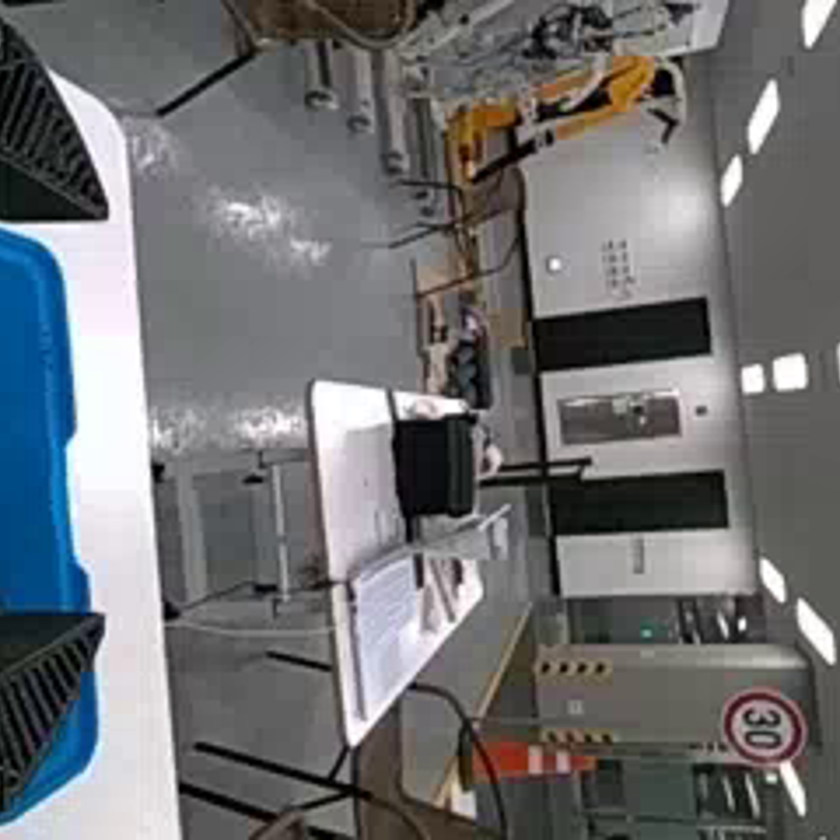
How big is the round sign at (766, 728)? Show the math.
True span: about 43.3 cm
Endpoints: (726, 728), (806, 728)
Apparent span = 806 - 726 = 80 px
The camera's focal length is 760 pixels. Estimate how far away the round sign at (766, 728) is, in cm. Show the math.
Distance = focal length * true span / apparent span = 760 * 43.3 / 80 = 411.4 cm
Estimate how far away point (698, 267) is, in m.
9.184
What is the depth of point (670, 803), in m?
9.538
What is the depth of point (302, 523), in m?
2.695
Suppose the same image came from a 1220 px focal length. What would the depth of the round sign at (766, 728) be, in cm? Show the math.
Distance = focal length * true span / apparent span = 1220 * 43.3 / 80 = 660.3 cm
